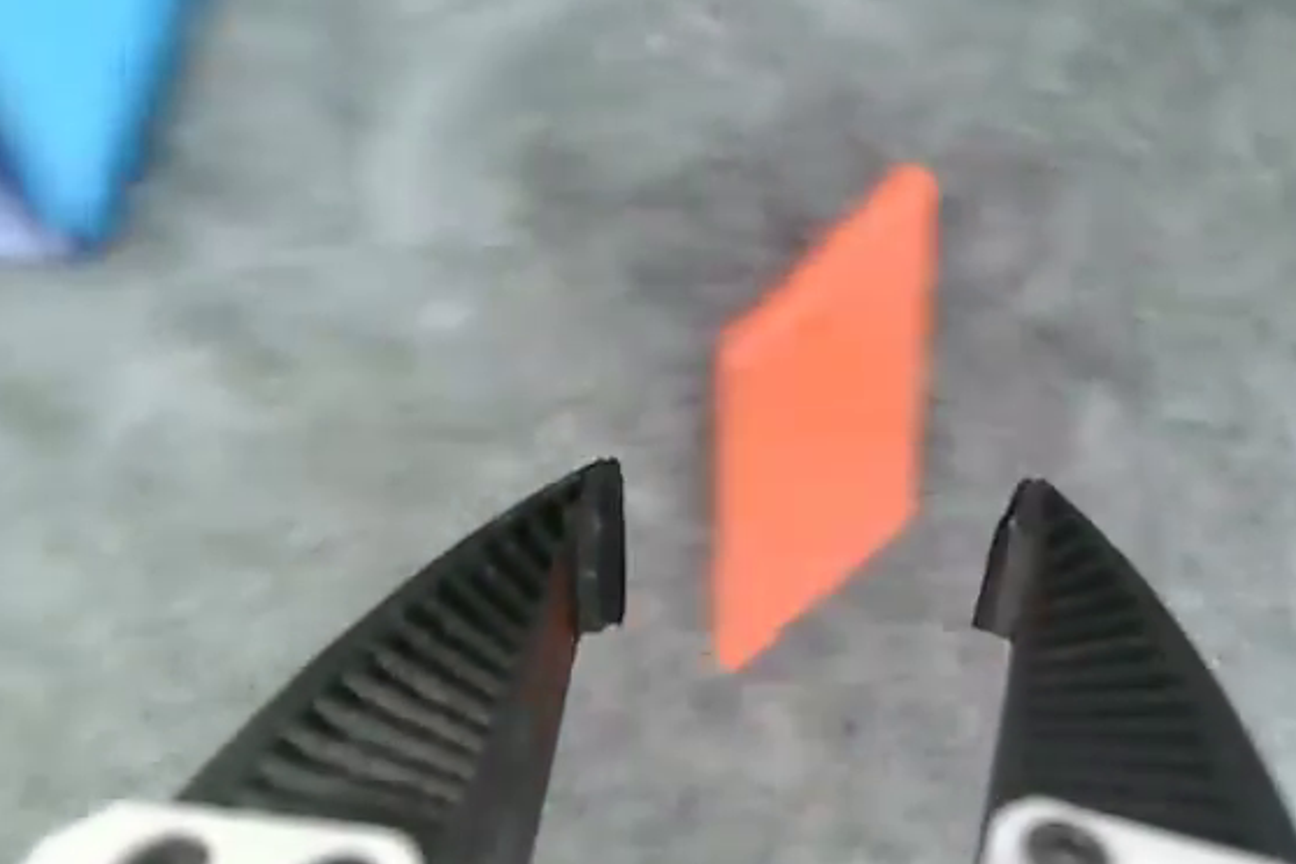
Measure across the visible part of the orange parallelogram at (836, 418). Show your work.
True span ≈ 3.2 cm
Opposite edges: (713, 410), (926, 425)
Apparent span = √((926 − 713)² + (425 − 410)²) = 214 px
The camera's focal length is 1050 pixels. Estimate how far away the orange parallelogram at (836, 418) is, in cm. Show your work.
Depth = focal length × true span ÷ apparent span = 1050 × 3.2 ÷ 214 = 15.7 cm
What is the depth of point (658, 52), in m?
0.135
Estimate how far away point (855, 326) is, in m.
0.142
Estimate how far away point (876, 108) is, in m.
0.140
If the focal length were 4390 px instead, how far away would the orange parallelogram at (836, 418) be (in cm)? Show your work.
Depth = focal length × true span ÷ apparent span = 4390 × 3.2 ÷ 214 = 65.6 cm
